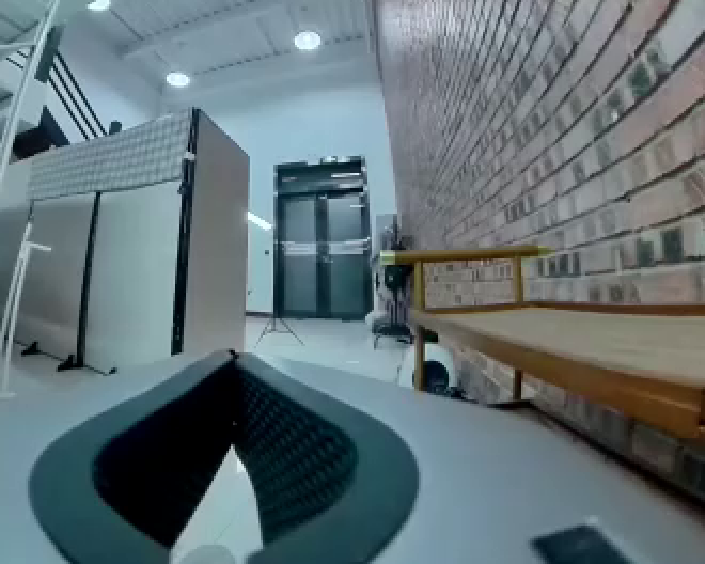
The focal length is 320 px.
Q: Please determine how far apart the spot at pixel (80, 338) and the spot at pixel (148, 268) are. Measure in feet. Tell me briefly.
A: Approximately 2.8 feet.
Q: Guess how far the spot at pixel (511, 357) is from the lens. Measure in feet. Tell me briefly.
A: Approximately 1.1 feet.
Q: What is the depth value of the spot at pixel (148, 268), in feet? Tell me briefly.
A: It's roughly 5.5 feet from the lens.
